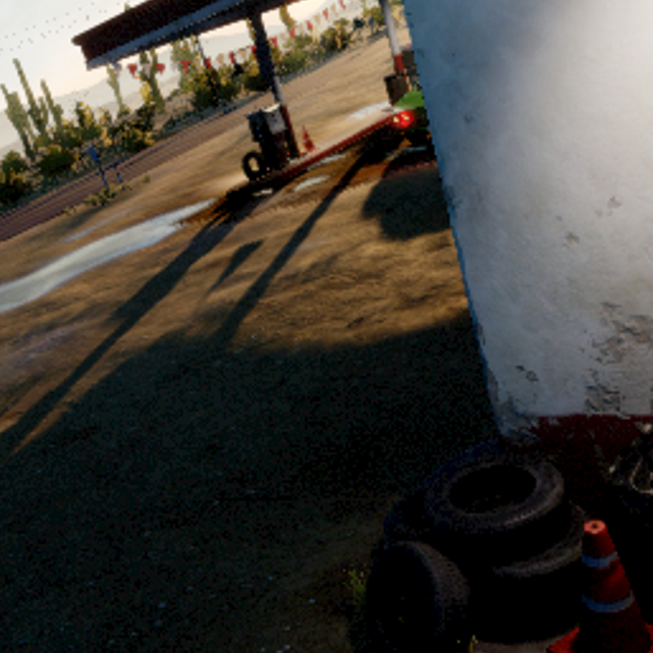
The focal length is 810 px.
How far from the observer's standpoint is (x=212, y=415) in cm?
834

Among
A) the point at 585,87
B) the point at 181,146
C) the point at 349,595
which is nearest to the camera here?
the point at 585,87

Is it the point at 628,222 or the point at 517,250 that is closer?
the point at 628,222

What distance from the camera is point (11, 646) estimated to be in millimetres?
5432

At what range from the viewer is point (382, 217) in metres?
14.1

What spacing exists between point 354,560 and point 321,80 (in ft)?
142

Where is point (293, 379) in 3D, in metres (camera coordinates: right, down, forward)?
(-0.40, 0.60, 8.64)

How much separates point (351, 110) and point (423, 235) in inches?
776

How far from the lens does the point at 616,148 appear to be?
378cm

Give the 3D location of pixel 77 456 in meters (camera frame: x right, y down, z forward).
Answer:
(-2.73, 1.42, 8.43)

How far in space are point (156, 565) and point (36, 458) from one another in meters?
3.48

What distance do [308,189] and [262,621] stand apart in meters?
14.8

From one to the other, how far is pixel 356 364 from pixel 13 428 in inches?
179

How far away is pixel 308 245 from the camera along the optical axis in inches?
544

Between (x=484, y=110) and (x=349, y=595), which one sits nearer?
(x=484, y=110)

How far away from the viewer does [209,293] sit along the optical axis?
12.9 m

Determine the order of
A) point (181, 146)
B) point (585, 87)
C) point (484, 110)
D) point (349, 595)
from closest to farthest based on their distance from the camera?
point (585, 87), point (484, 110), point (349, 595), point (181, 146)

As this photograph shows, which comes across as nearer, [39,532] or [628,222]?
[628,222]

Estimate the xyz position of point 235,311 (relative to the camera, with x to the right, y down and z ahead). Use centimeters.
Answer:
(-136, -17, 1158)

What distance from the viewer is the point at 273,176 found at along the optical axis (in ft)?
69.2

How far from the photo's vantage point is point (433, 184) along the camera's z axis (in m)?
14.9

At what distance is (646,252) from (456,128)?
1.02 meters

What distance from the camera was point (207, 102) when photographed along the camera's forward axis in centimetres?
5689
